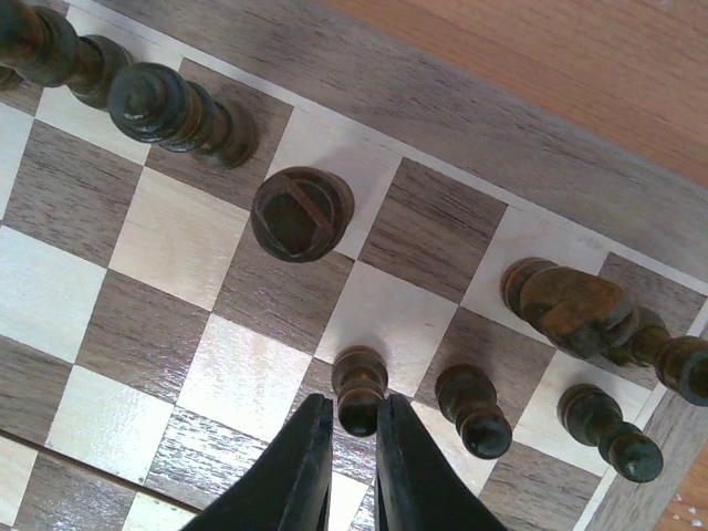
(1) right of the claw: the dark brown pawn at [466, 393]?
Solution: yes
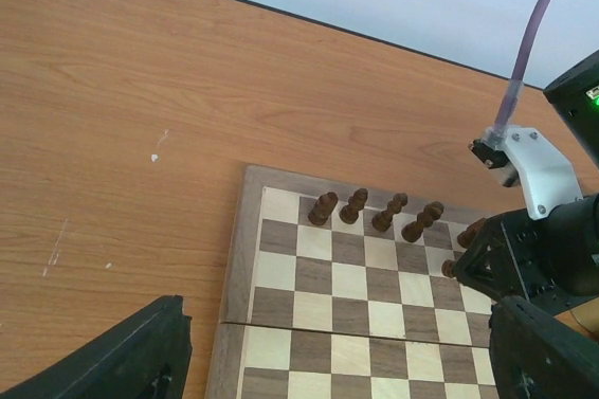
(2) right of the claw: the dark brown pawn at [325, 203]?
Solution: no
